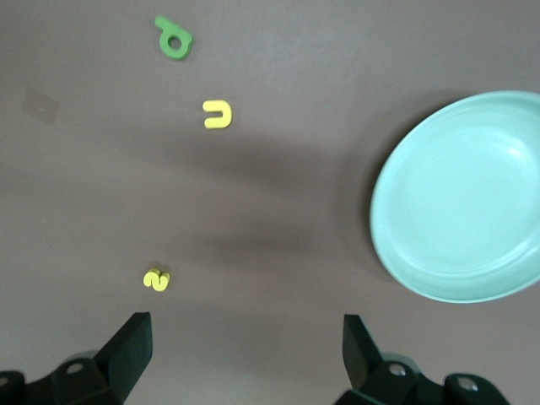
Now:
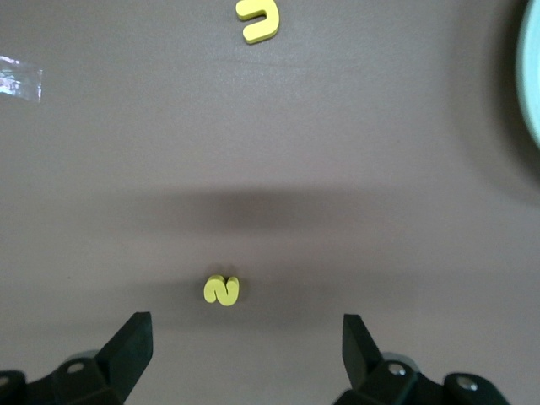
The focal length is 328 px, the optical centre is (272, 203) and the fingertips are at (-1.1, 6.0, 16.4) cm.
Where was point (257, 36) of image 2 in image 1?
[214, 127]
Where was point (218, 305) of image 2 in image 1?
[152, 289]
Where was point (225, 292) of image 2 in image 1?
[158, 282]
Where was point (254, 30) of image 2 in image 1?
[212, 123]
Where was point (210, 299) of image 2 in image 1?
[147, 284]
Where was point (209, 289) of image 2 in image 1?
[148, 278]
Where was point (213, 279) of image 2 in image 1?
[151, 272]
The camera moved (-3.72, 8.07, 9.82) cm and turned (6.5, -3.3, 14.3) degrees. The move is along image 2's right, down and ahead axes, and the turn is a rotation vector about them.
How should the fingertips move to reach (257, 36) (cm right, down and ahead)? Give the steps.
Same point in image 1: (214, 127)
Lens distortion: small
With the camera's turn undone = (214, 127) rotated by (-6.5, 3.3, -14.3) degrees = (222, 179)
Parallax in y = 179 - 36 = 143 px
Pixels from centre = 179 - 203 = -24 px
Depth = (focal length * move down - pixels from centre * move ahead) / parallax = (328 * 8.07 - (-24) * 9.82) / 143 = (2646.96 - (-235.68)) / 143 = 2882.64 / 143 = 20.2 cm
Right of the camera = (x - centre x) * depth / focal length = (257 - 272) * 20.2 / 328 = -0.9 cm
Down from the camera = (y - centre y) * depth / focal length = (36 - 203) * 20.2 / 328 = -10.3 cm
Offset = (right, down, depth) - fingertips = (-0.9, -10.3, 20.2) - (-1.1, 6.0, 16.4) = (0.2, -16.3, 3.8) cm
Would the fingertips close on that exact spot? no
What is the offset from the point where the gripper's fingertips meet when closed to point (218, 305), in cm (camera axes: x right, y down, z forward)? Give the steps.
Same point in image 1: (152, 289)
Lens distortion: small
With the camera's turn undone = (152, 289) rotated by (-6.5, 3.3, -14.3) degrees = (198, 354)
Parallax in y = 354 - 305 = 49 px
Pixels from centre = 354 - 203 = 151 px
Depth = (focal length * move down - pixels from centre * move ahead) / parallax = (328 * 8.07 - 151 * 9.82) / 49 = (2646.96 - 1482.82) / 49 = 1164.14 / 49 = 23.8 cm
Right of the camera = (x - centre x) * depth / focal length = (218 - 272) * 23.8 / 328 = -3.9 cm
Down from the camera = (y - centre y) * depth / focal length = (305 - 203) * 23.8 / 328 = 7.4 cm
Offset = (right, down, depth) - fingertips = (-3.9, 7.4, 23.8) - (-1.1, 6.0, 16.4) = (-2.8, 1.4, 7.4) cm
Would the fingertips close on that exact spot? no
